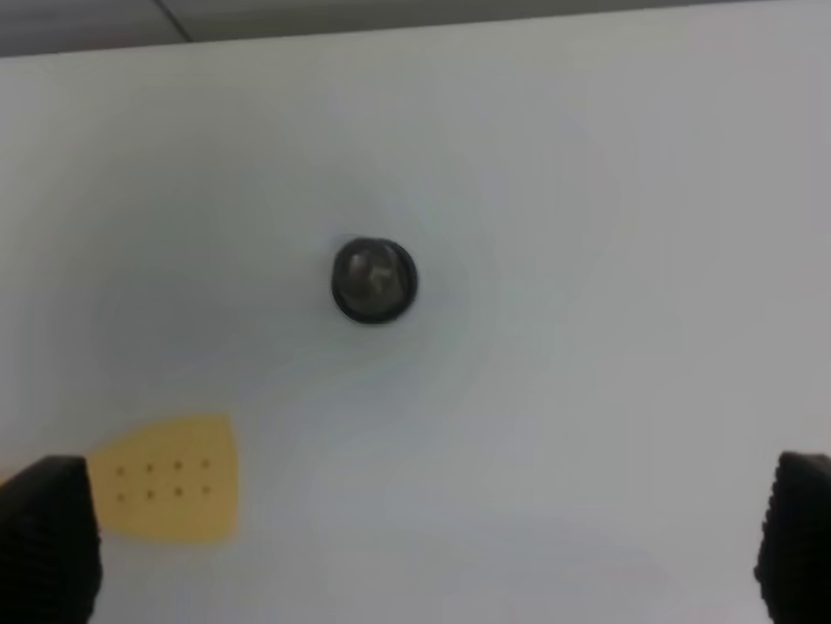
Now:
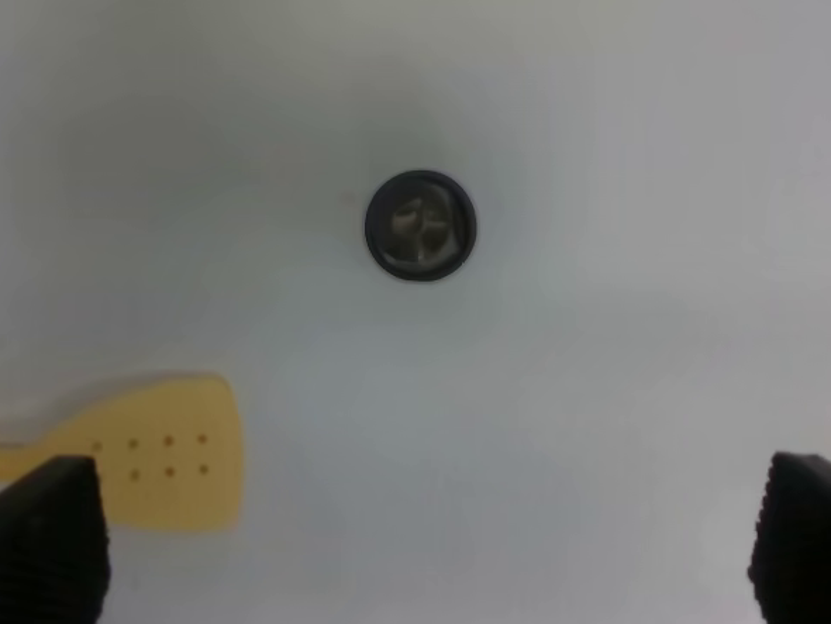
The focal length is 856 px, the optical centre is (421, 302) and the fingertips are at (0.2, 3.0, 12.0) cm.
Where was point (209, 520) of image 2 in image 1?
[210, 532]
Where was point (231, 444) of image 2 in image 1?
[229, 468]
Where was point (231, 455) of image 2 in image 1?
[230, 478]
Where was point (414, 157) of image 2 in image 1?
[362, 223]
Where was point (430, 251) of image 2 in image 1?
[383, 290]
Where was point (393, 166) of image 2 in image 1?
[348, 232]
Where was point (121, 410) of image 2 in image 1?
[139, 441]
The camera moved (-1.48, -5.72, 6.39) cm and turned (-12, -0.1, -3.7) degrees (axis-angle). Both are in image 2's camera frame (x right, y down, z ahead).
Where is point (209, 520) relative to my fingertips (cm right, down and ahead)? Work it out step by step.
Same point in image 1: (210, 532)
Lens distortion: small
Without the rotation = (210, 532) rotated by (12, 0.1, 3.7) degrees = (210, 334)
Parallax in y = 334 - 520 = -186 px
Pixels from centre = 334 - 302 = 32 px
Depth = (focal length * move down - pixels from centre * move ahead) / parallax = (856 * (-5.72) - 32 * 6.39) / (-186) = (-4896.32 - 204.48) / (-186) = -5100.8 / (-186) = 27.4 cm
Right of the camera = (x - centre x) * depth / focal length = (209 - 421) * 27.4 / 856 = -6.8 cm
Down from the camera = (y - centre y) * depth / focal length = (520 - 302) * 27.4 / 856 = 7.0 cm
Offset = (right, down, depth) - fingertips = (-6.8, 7.0, 27.4) - (0.2, 3.0, 12.0) = (-7.0, 4.0, 15.4) cm
Would closing now pinch that exact spot? no
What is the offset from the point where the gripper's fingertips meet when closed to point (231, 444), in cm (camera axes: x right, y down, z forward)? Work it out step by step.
Same point in image 1: (229, 468)
Lens distortion: small
Without the rotation = (229, 468) rotated by (12, 0.1, 3.7) degrees = (229, 274)
Parallax in y = 274 - 444 = -170 px
Pixels from centre = 274 - 302 = -28 px
Depth = (focal length * move down - pixels from centre * move ahead) / parallax = (856 * (-5.72) - (-28) * 6.39) / (-170) = (-4896.32 - (-178.92)) / (-170) = -4717.4 / (-170) = 27.7 cm
Right of the camera = (x - centre x) * depth / focal length = (231 - 421) * 27.7 / 856 = -6.1 cm
Down from the camera = (y - centre y) * depth / focal length = (444 - 302) * 27.7 / 856 = 4.6 cm
Offset = (right, down, depth) - fingertips = (-6.1, 4.6, 27.7) - (0.2, 3.0, 12.0) = (-6.3, 1.6, 15.7) cm
Would closing now pinch that exact spot? no
